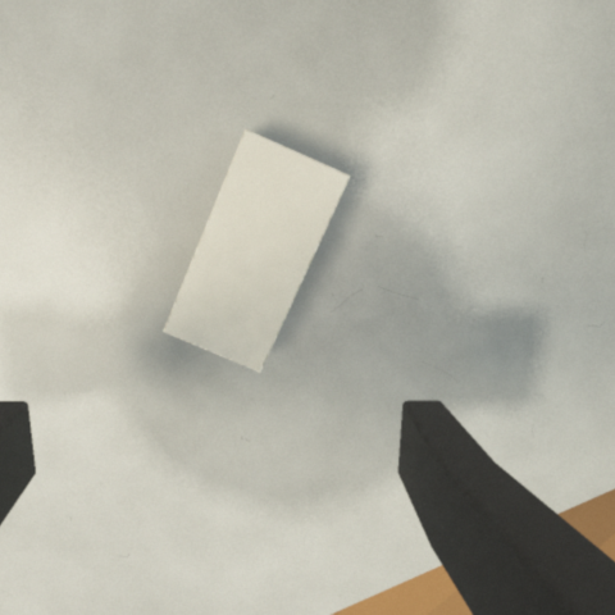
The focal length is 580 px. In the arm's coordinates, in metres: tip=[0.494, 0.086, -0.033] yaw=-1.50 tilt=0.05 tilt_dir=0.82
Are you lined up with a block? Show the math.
Block: pixel (255, 250)
Where the gripper would land: (230, 371)
Offset right in the image: about 0.009 m
Offset up in the image: about 0.043 m
Image right, in the arm's axes = (cos(yaw), sin(yaw)) = (cos(-1.50), sin(-1.50)) = (0.071, -0.997)
Image up, in the arm's axes = (-sin(yaw), cos(yaw)) = (0.997, 0.071)
Move = offset right * image right + offset up * image up = 0.009 * (0.071, -0.997) + 0.043 * (0.997, 0.071) = (0.044, -0.006) m
Goal = tip + move = (0.494, 0.086) + (0.044, -0.006) = (0.538, 0.080) m
Length of the move = sqrt(0.044^2 + (-0.006)^2) = 0.044 m
Lined up (within 0.02 m)? 0.044 >= 0.02, so no
